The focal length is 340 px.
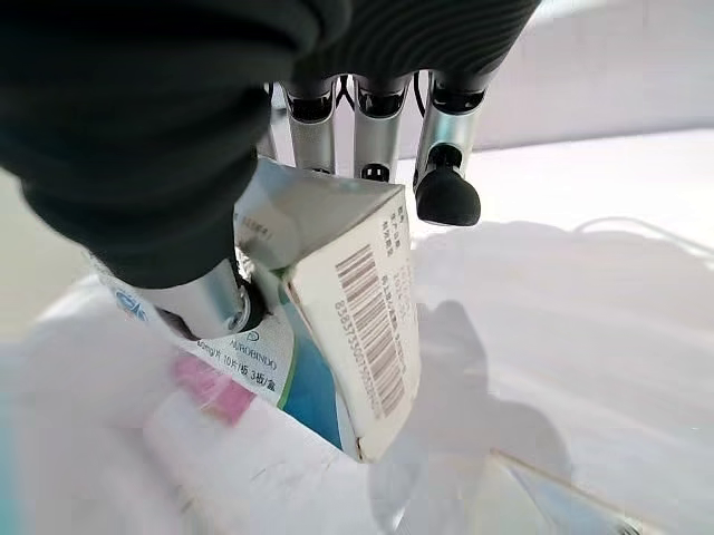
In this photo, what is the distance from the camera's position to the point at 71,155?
38mm

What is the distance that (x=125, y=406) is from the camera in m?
0.248

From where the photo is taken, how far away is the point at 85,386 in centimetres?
23.1

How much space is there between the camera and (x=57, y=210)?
43 mm

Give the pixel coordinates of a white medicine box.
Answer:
(347, 323)

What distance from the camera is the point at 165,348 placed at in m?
0.264

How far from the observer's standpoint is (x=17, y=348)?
0.209 metres
